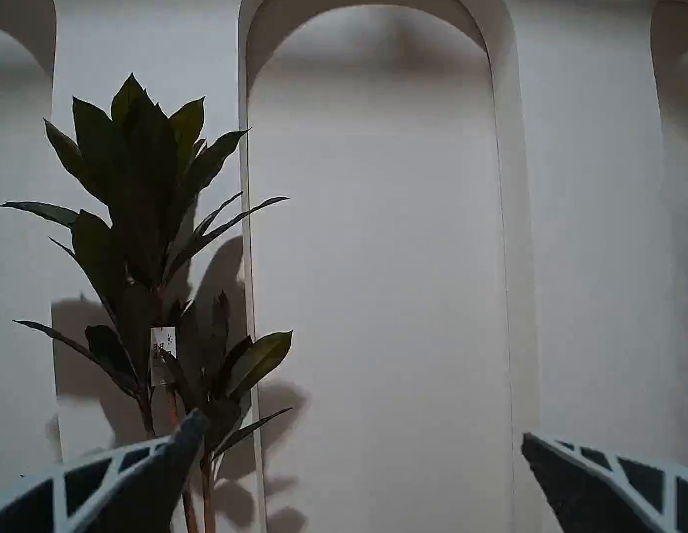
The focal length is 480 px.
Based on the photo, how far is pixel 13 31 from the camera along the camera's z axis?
4.509 ft

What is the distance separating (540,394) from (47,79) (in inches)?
67.14

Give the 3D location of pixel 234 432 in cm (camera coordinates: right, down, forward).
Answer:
(-27.9, 40.9, 117.4)

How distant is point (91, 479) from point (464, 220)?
58.52 inches

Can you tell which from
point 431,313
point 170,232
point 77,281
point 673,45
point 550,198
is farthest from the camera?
point 673,45

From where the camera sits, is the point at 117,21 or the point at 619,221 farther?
the point at 619,221

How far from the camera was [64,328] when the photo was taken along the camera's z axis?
116.5 centimetres

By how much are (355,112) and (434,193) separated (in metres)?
0.34

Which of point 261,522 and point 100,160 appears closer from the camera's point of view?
point 100,160

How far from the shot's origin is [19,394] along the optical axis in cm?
130.5

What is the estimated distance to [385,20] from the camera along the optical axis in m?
1.52

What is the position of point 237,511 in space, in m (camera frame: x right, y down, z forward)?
(-0.282, 0.627, 1.183)

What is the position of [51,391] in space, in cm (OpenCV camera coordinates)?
(-84.4, 34.7, 131.6)

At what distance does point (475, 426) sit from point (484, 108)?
1.02 metres

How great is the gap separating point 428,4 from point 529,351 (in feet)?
3.78

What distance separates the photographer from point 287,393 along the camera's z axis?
1.41m

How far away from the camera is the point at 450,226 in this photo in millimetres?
1493

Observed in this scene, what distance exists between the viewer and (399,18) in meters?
1.53

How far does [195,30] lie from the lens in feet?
4.14

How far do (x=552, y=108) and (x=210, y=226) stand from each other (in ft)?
3.34

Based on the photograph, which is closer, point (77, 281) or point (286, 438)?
point (77, 281)

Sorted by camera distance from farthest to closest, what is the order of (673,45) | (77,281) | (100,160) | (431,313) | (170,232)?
(673,45)
(431,313)
(77,281)
(170,232)
(100,160)

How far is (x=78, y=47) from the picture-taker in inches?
48.21
